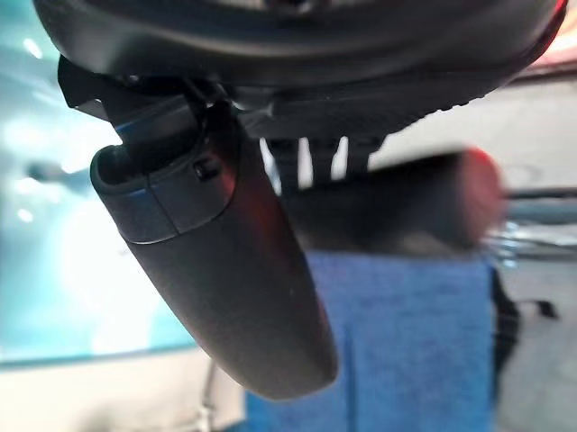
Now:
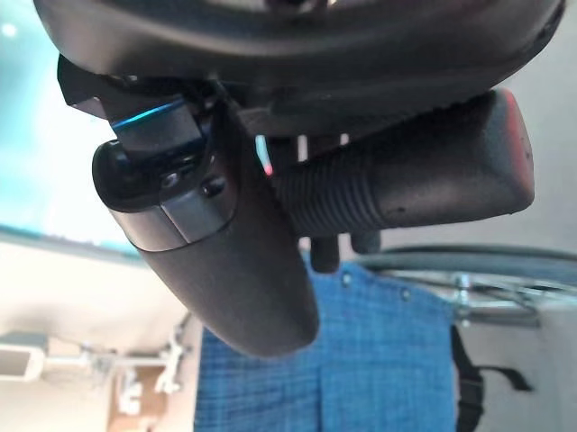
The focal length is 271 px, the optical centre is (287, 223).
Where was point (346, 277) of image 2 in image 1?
hidden
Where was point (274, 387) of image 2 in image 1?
hidden
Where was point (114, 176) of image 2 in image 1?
on the gripper
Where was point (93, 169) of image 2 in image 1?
on the gripper
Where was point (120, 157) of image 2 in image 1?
on the gripper
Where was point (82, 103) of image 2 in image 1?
on the gripper
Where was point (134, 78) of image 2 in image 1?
on the gripper
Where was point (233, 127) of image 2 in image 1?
on the gripper
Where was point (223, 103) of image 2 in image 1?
on the gripper
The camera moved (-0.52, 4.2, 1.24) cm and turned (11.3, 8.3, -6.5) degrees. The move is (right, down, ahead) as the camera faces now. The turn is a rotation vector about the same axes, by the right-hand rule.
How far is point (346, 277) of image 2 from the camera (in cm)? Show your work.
In image 1: hidden, so can't triangulate
Depth by eye ≈ 29.6 cm
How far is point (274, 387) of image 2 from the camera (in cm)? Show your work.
In image 1: hidden, so can't triangulate
Depth by eye ≈ 20.3 cm
